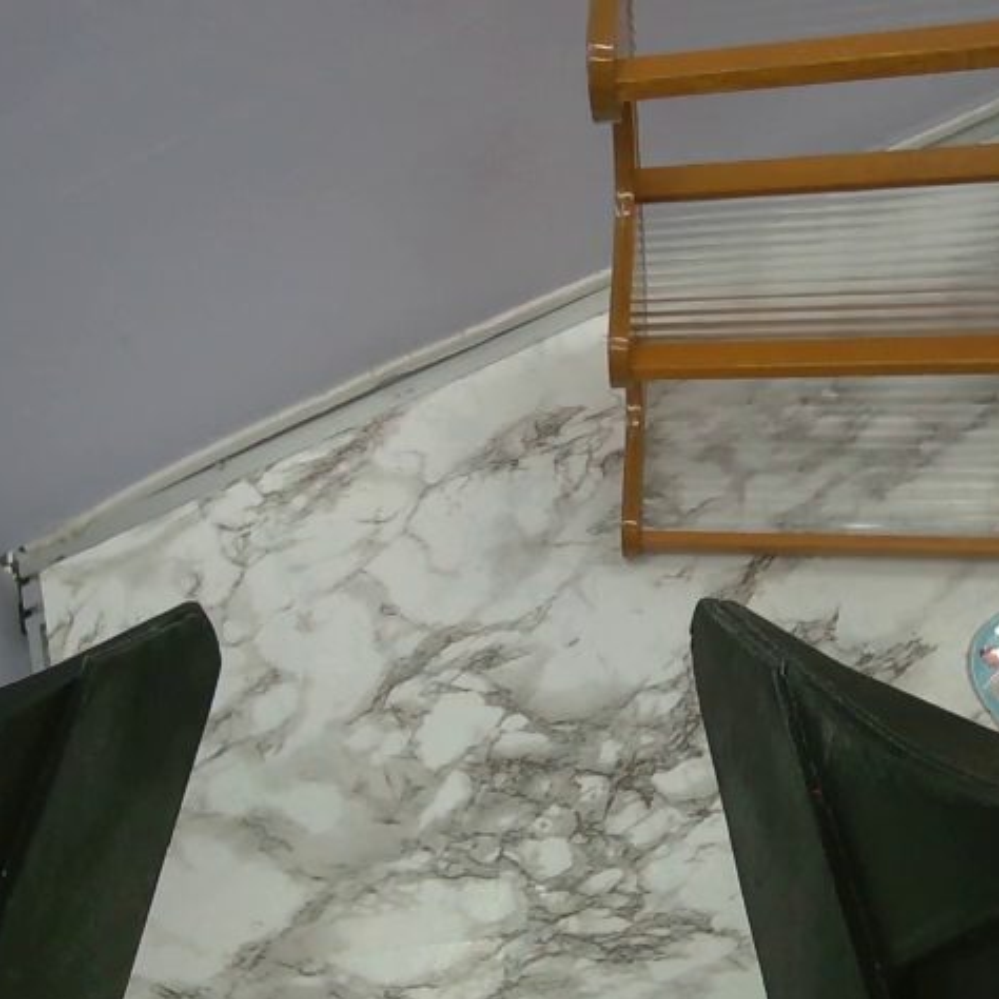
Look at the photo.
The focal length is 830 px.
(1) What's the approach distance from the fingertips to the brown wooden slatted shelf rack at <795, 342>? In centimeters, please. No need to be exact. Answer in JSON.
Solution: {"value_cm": 25}
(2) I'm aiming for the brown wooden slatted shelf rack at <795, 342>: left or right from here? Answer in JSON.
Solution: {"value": "right"}
